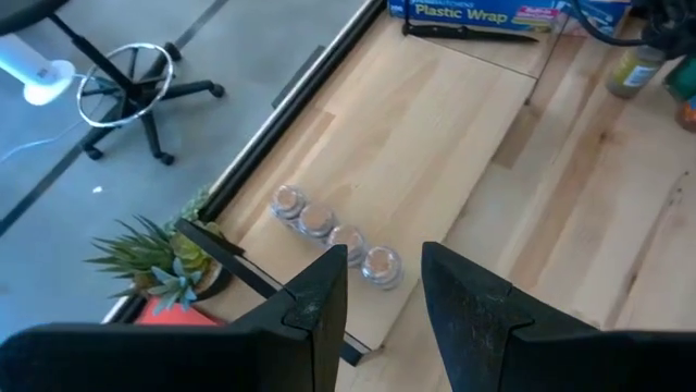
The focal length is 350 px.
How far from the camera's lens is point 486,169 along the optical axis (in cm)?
47.6

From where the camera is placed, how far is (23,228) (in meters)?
1.57

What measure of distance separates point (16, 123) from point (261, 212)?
2.14m

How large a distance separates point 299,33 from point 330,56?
1.31 meters

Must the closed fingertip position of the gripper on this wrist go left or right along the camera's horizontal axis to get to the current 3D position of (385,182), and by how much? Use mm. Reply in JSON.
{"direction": "right", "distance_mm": 34}

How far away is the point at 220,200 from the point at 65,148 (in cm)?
170.8

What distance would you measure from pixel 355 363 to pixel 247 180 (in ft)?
1.17

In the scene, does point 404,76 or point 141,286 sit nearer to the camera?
point 141,286

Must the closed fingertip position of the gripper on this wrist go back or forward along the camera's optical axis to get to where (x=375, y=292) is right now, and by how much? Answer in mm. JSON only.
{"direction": "forward", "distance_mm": 285}

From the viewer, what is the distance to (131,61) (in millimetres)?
1631

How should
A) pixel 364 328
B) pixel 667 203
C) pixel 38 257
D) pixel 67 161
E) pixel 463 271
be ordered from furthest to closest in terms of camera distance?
pixel 67 161 → pixel 38 257 → pixel 667 203 → pixel 364 328 → pixel 463 271

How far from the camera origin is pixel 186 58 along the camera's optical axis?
1.80 m

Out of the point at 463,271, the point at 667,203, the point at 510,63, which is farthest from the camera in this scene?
the point at 510,63

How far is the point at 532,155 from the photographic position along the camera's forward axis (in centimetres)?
47.3

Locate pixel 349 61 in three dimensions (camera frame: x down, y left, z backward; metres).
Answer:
(-0.229, 0.001, -0.587)

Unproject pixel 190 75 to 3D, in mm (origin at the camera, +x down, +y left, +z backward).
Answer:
(-614, 796, -1748)

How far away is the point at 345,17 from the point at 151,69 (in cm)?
95.5

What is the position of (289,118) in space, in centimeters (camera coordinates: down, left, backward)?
(-12.7, 9.5, -55.5)

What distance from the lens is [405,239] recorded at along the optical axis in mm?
411

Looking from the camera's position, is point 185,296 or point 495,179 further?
point 495,179

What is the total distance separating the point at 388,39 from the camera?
0.59m

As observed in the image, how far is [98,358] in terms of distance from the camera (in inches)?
1.38

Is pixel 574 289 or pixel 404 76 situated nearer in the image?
pixel 574 289

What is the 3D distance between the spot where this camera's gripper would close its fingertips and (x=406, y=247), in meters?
0.30

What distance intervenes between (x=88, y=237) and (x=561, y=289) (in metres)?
1.74

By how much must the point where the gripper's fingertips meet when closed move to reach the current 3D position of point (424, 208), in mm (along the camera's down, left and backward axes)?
(-8, -79, -312)

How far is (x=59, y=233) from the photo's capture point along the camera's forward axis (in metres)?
1.52
